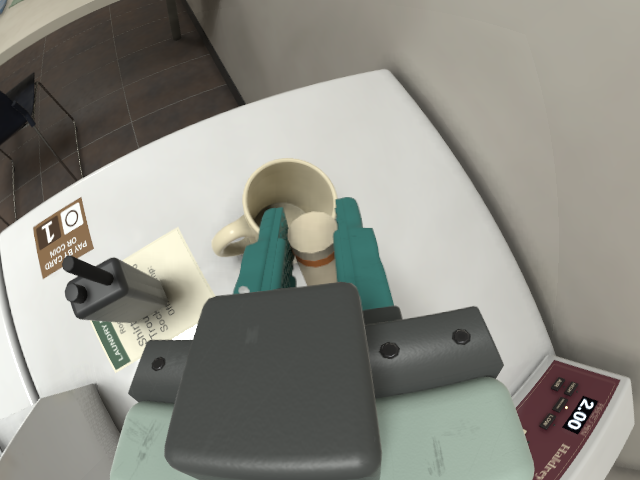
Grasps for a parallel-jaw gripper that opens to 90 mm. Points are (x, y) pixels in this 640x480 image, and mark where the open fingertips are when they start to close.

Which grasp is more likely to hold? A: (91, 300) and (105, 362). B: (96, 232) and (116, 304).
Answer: B

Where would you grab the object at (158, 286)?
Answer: [[58, 326], [98, 236]]

